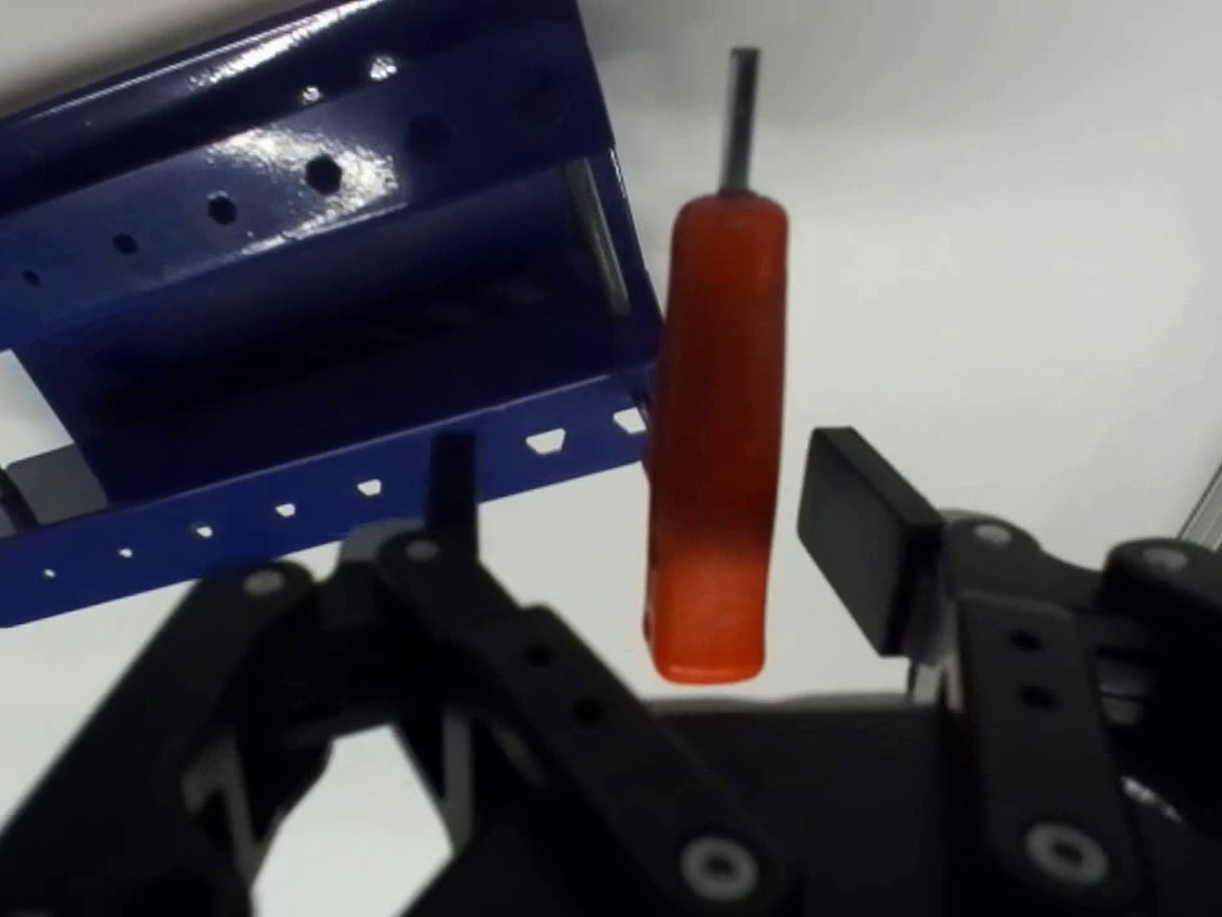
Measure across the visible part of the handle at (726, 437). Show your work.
Actual span ≈ 2.2 cm
Edges: (650, 432), (779, 442)
Span in pixels = √((779 − 650)² + (442 − 432)²) = 129 px
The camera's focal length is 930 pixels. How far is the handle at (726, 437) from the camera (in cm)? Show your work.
Depth = focal length × actual span / span in pixels = 930 × 2.2 / 129 = 15.9 cm
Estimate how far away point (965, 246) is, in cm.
26.2
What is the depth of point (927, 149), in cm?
25.1
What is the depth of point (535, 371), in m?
0.23
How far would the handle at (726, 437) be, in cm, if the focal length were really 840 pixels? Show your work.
Depth = focal length × actual span / span in pixels = 840 × 2.2 / 129 = 14.3 cm
